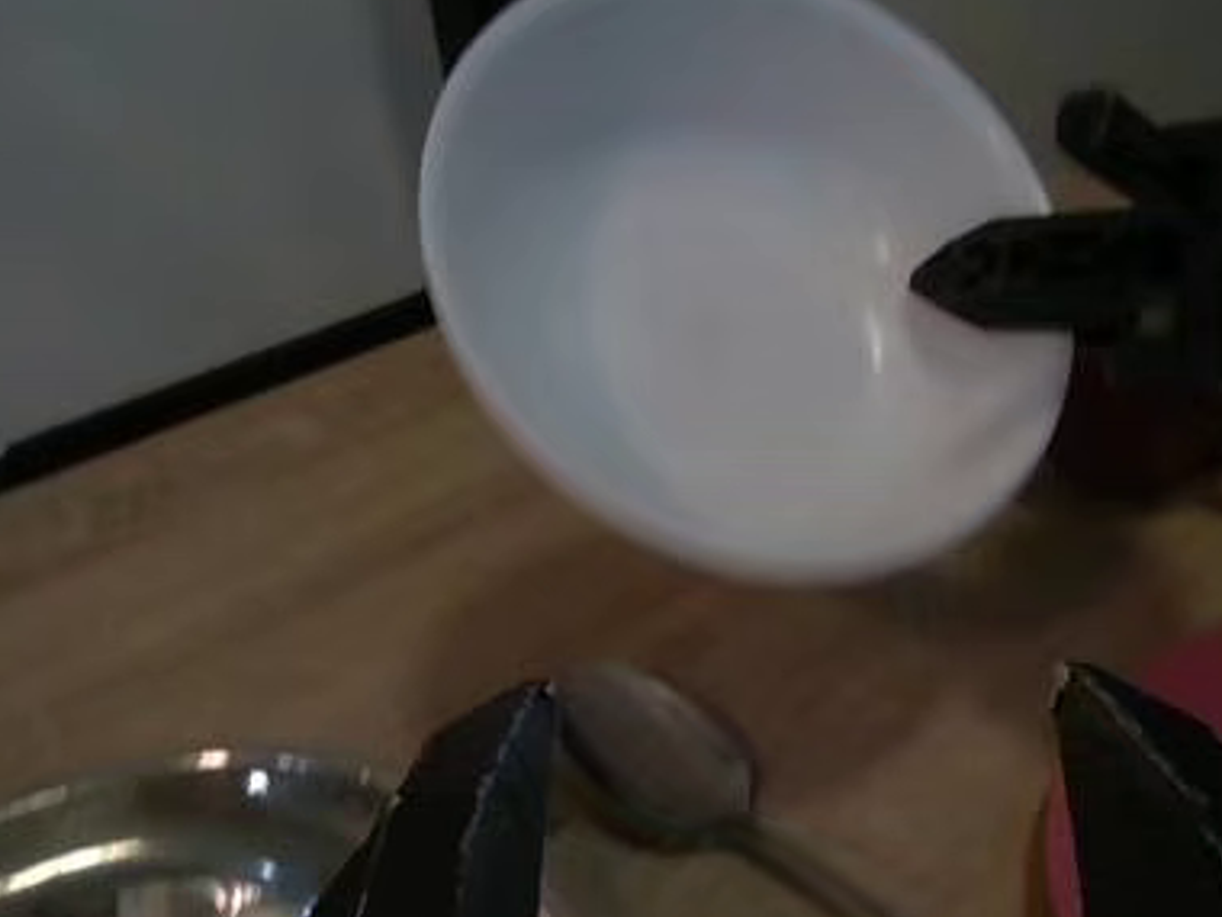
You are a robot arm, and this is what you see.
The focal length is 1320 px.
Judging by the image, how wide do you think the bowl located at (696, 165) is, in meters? 0.154 m.
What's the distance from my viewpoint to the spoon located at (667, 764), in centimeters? 33.2 cm.
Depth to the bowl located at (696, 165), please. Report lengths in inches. 13.1 in.
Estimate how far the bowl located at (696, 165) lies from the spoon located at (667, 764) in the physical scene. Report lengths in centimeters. 15.1 cm.
